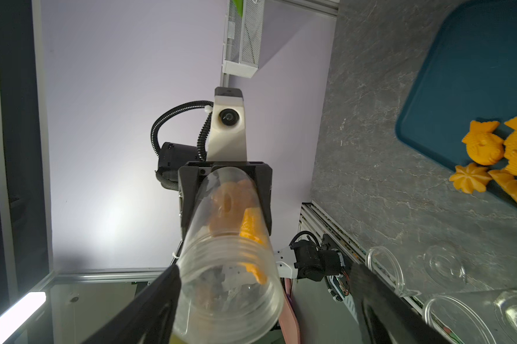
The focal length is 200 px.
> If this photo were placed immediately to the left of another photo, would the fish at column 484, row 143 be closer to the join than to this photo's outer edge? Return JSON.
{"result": "yes"}
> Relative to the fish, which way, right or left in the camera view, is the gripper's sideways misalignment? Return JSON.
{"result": "left"}
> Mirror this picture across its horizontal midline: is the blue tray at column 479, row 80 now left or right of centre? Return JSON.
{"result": "right"}
